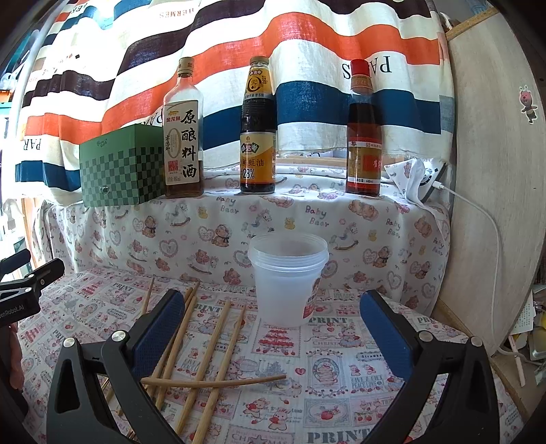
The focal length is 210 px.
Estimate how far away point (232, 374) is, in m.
0.172
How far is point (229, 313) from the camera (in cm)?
27.3
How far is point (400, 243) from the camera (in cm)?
28.6
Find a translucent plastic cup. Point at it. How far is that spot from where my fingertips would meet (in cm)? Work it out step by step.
Where the fingertips would meet: pixel (275, 288), depth ≈ 12.9 cm
Translucent plastic cup: pixel (288, 277), depth ≈ 21.7 cm
Ahead = object depth - fingertip depth = 21.7 - 12.9 = 8.8 cm
Right of the fingertips ≈ 1.5 cm
Down from the fingertips ≈ 1.3 cm
Distance = √(ahead² + right² + down²) = √(8.8² + 1.5² + 1.3²) = 9.0 cm
